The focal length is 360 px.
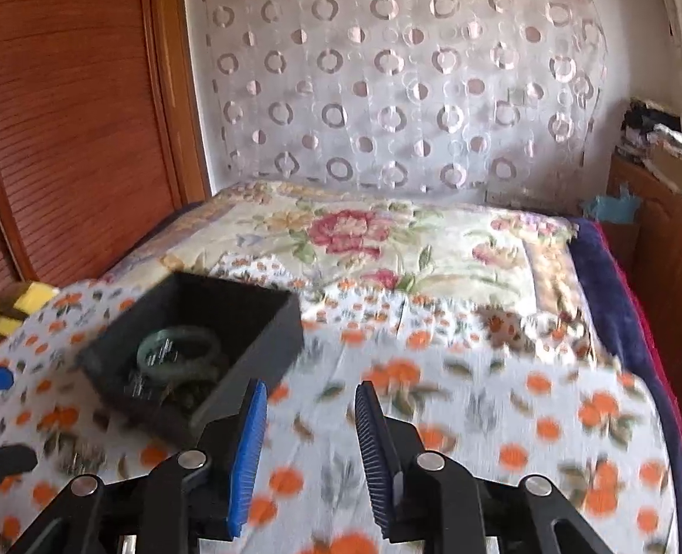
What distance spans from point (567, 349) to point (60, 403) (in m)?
0.801

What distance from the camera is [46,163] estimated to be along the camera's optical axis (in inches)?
27.63

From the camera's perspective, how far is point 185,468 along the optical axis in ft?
0.218

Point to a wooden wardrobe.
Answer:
(20, 113)

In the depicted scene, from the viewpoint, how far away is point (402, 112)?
70.60 inches

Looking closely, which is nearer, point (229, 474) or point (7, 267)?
point (229, 474)

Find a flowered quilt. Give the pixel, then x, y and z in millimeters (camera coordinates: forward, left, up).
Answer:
(372,242), at (1046, -91, 101)

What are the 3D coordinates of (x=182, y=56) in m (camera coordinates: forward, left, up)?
(1.758, 0.931, 1.379)

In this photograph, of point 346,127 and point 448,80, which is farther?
point 346,127

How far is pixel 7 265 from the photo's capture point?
638mm

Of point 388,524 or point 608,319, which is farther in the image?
point 608,319

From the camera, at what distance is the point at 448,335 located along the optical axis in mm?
678

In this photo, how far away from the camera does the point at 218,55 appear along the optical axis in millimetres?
1819

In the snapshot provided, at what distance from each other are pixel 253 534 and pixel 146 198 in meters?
1.245

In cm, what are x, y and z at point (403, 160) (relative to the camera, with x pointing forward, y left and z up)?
(194.0, -35.4, 65.2)

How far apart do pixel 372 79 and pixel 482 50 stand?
2.042ft

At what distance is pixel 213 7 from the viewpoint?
1.641m

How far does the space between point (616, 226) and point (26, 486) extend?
1.939m

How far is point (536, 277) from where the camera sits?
2.825 feet
